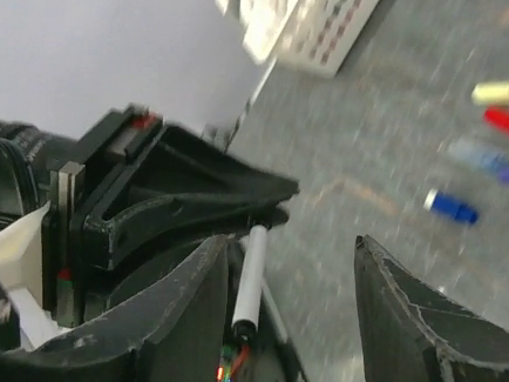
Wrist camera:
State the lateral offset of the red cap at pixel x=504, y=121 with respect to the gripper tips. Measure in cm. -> right by 13.4
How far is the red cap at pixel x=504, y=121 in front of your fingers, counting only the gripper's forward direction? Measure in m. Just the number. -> 0.155
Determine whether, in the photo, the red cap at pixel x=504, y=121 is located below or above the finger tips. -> above
